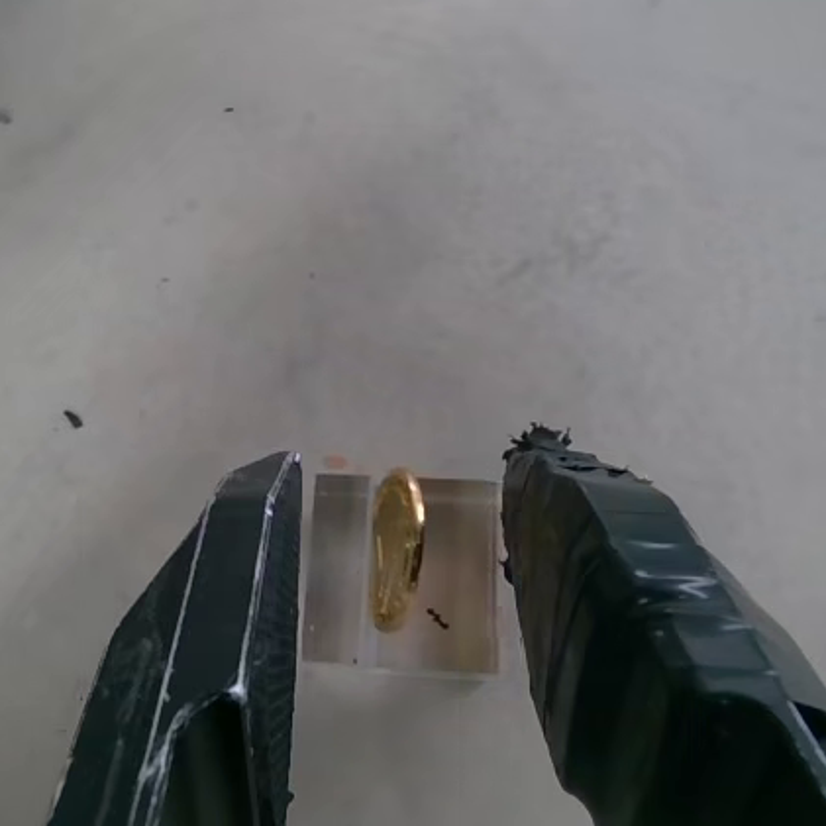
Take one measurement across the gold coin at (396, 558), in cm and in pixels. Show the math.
True span ≈ 2.5 cm
Edges: (393, 629), (401, 470)
Apparent span = √((401 - 393)² + (629 - 470)²) = 159 px
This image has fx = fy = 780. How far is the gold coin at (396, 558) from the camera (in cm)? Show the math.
Distance from the camera = focal length × true span / apparent span = 780 × 2.5 / 159 = 12.3 cm
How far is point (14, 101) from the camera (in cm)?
17.8
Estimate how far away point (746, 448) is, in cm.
13.3
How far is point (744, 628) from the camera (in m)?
0.06
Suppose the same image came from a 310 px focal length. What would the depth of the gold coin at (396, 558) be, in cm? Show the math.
Distance from the camera = focal length × true span / apparent span = 310 × 2.5 / 159 = 4.9 cm
